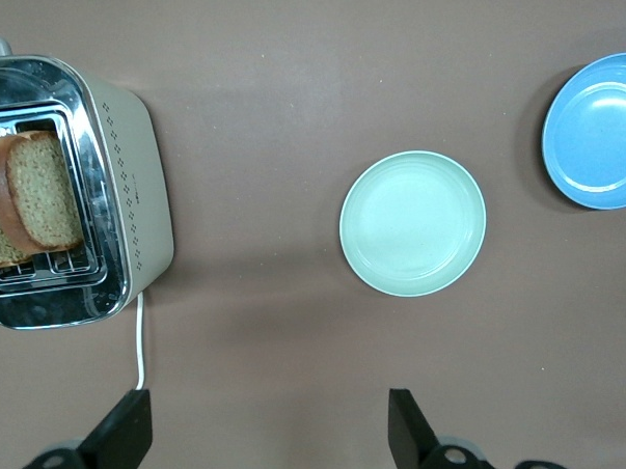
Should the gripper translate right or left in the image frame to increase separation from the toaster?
Right.
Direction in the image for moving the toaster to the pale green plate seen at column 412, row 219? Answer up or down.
Down.
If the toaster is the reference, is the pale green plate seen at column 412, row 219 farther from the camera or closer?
Farther.
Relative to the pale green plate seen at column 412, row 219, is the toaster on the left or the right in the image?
Left.
